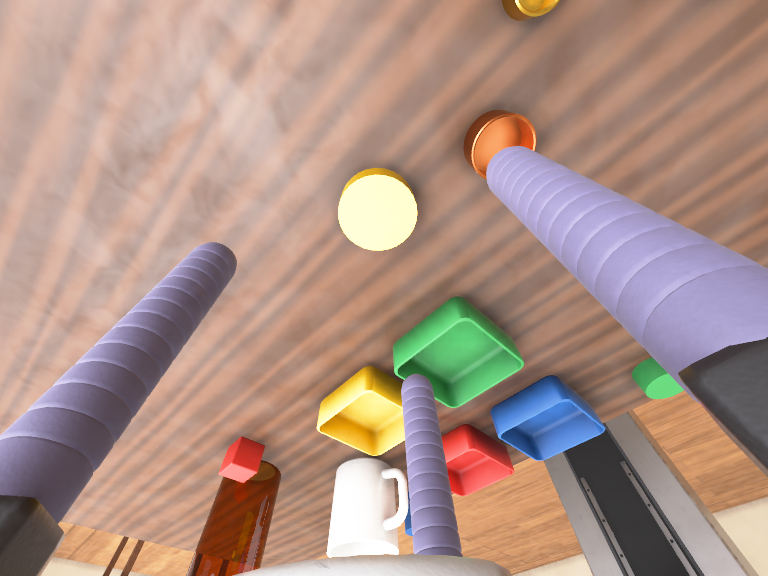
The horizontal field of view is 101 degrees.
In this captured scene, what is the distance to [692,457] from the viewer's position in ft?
6.366

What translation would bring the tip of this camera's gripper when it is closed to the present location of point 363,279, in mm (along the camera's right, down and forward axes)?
(-16, -5, 135)

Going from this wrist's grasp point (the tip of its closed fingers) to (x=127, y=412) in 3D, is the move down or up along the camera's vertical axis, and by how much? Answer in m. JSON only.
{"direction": "down", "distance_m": 0.030}

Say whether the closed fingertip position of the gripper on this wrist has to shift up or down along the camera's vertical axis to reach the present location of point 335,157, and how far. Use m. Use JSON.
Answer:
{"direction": "up", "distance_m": 0.087}

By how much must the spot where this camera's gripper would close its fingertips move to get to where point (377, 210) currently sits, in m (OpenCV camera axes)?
(-0.002, -0.052, 0.082)

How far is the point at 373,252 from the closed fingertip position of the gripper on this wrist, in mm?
124

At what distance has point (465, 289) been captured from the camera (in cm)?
28.4

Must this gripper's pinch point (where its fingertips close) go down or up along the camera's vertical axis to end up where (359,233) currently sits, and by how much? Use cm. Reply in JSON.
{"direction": "up", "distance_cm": 3.7}

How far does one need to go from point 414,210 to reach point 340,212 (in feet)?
0.170

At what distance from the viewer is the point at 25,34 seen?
179 mm

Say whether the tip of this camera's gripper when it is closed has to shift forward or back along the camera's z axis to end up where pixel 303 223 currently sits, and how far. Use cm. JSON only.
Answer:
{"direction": "forward", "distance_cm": 10.5}

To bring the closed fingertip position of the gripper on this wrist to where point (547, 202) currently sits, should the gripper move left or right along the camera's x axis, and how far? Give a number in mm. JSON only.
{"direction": "right", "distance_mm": 39}

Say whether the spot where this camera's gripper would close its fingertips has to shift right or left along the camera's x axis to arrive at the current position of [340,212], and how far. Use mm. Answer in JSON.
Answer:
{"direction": "left", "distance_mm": 28}

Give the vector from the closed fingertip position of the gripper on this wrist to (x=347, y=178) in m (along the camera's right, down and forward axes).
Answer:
(-0.024, -0.076, 0.087)

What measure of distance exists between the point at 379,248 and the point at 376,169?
5.6cm

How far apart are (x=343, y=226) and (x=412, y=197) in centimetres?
5.3

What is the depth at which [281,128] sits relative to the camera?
0.685 feet

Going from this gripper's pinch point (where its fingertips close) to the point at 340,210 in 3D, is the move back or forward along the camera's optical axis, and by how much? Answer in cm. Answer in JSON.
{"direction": "forward", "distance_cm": 8.1}

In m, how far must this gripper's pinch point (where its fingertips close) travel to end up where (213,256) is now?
0.065

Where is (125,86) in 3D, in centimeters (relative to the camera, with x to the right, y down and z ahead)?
(-15.7, -12.3, 19.4)
